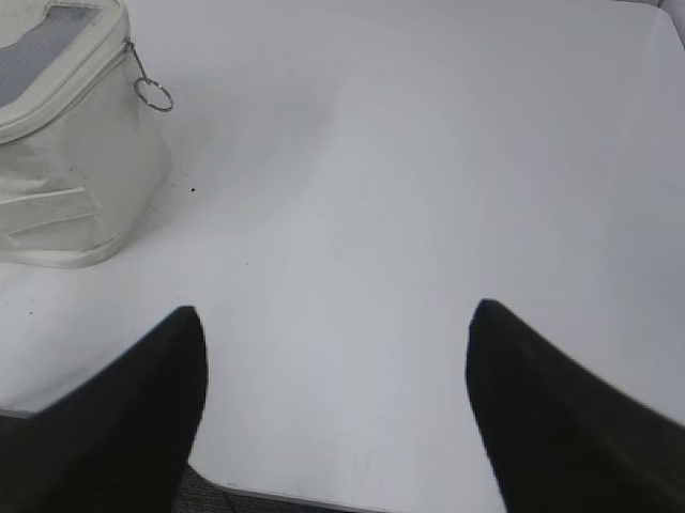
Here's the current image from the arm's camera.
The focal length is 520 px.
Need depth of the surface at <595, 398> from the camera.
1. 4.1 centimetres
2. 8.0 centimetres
2. 8.0 centimetres
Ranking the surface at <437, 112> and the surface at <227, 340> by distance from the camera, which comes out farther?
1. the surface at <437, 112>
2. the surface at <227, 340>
1. the surface at <437, 112>
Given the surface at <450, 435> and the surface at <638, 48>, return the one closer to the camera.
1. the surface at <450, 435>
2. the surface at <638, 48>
1. the surface at <450, 435>
